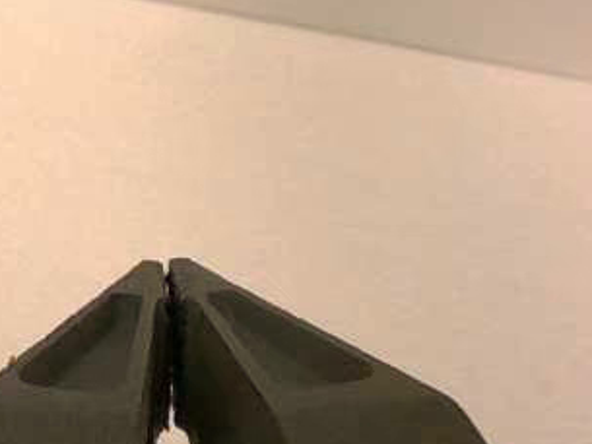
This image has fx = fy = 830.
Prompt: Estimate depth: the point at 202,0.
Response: 52.4 centimeters

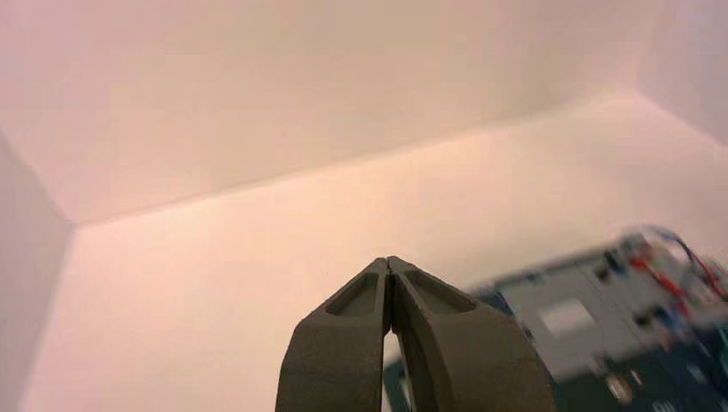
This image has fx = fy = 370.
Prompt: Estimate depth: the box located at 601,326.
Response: 36.9 centimeters

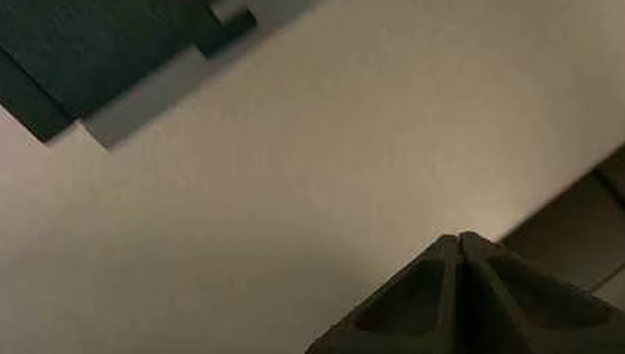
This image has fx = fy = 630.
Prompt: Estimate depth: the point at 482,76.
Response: 27.5 centimeters

